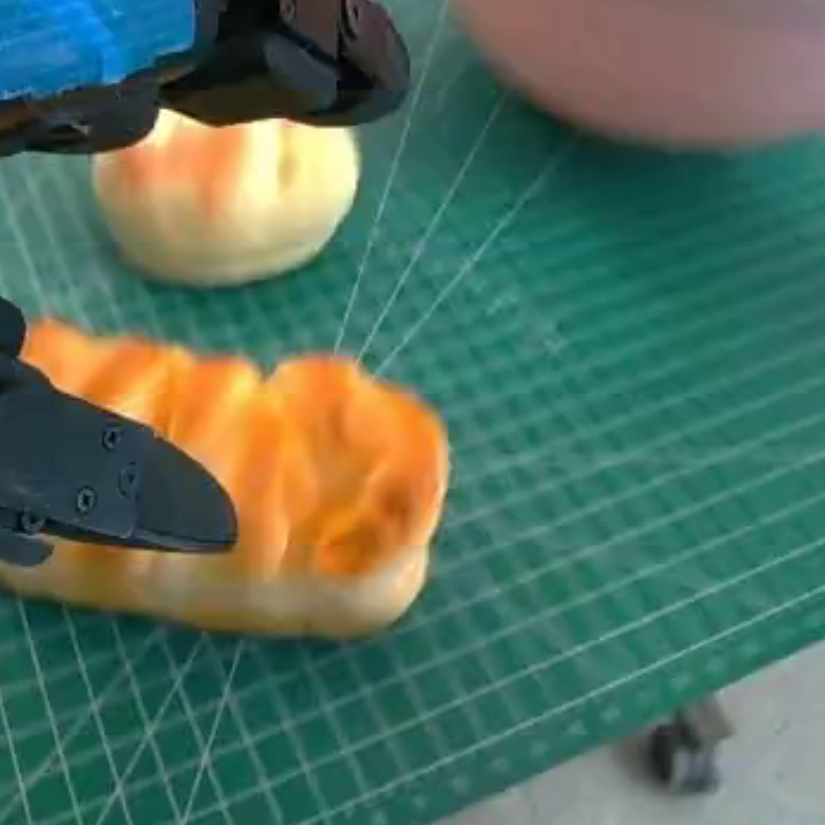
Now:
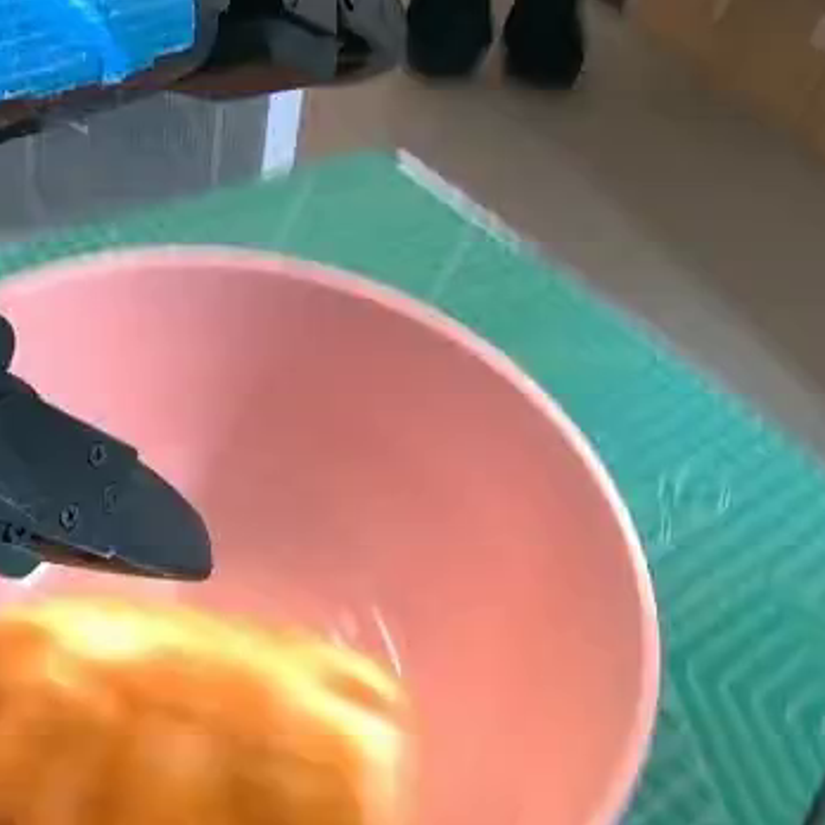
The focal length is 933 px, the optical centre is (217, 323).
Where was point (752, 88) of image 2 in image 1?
out of view
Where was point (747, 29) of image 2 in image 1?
out of view
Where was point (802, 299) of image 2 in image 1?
out of view
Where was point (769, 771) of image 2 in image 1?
out of view
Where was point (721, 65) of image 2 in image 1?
out of view
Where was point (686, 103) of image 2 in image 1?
out of view
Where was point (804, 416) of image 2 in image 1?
out of view
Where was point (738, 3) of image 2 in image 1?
out of view
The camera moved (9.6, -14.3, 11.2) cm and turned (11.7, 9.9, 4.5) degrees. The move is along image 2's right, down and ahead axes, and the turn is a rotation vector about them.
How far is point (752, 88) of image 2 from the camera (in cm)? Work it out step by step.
Match in image 1: out of view, so can't triangulate
Depth: about 210.2 cm
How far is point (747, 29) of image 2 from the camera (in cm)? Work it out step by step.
Match in image 1: out of view, so can't triangulate
Depth: about 208.5 cm
